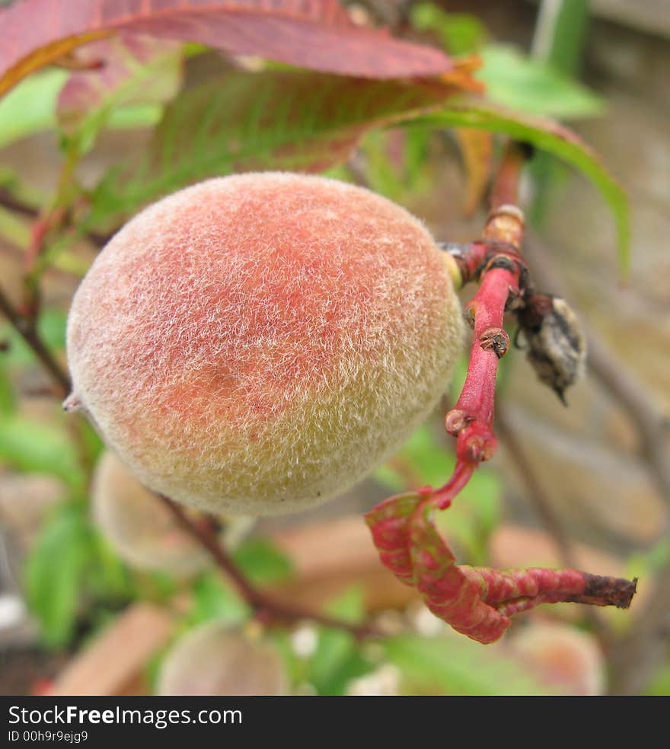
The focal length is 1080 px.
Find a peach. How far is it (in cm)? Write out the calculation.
Location: (263, 340)
Endpoints: (74, 386), (454, 294)
Size in the image = sqrt((454 - 74)**2 + (386 - 294)**2) = 391 px
Real size ~ 4.3 cm
Depth = focal length * real size / size in the image = 1080 * 4.3 / 391 = 11.9 cm
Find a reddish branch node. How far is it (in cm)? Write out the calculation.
Location: (476, 444)
Endpoints: (476, 638), (506, 170)
Size in the image = sqrt((506 - 476)**2 + (638 - 170)**2) = 469 px
Real size ~ 4.6 cm
Depth = focal length * real size / size in the image = 1080 * 4.6 / 469 = 10.6 cm
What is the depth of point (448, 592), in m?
0.10
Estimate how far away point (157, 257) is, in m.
0.12
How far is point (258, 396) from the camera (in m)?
0.12
